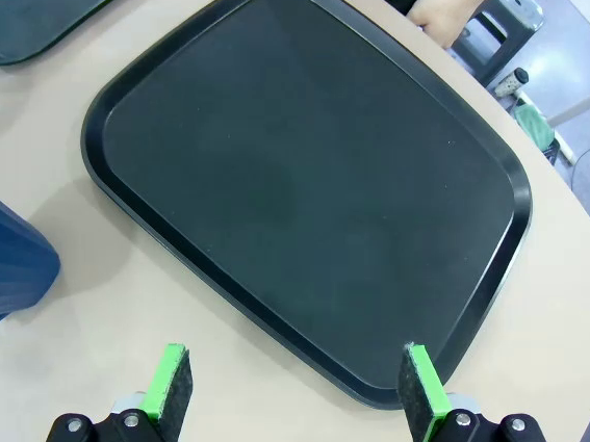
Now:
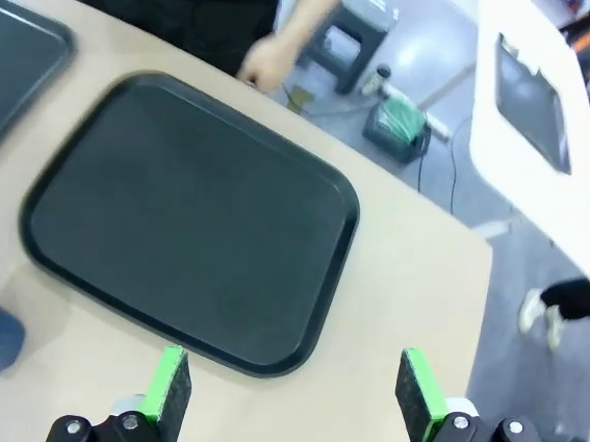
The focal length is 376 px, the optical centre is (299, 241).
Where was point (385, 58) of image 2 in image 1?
[522, 62]
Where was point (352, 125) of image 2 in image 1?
hidden
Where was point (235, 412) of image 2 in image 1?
[321, 438]
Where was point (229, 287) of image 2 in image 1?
[359, 270]
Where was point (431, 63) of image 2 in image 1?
[566, 79]
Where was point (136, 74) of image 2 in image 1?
out of view
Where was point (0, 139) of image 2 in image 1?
[90, 23]
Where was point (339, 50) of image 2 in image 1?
[478, 42]
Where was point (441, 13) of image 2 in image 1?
[580, 30]
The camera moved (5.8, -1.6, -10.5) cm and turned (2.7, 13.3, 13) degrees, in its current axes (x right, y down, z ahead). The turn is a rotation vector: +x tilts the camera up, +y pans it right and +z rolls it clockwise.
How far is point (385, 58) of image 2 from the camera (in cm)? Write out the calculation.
In image 1: (522, 62)
Lens distortion: too large to triangulate
Depth by eye: about 186.6 cm
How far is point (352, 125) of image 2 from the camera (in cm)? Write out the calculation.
In image 1: hidden, so can't triangulate
Depth by eye: about 166.4 cm
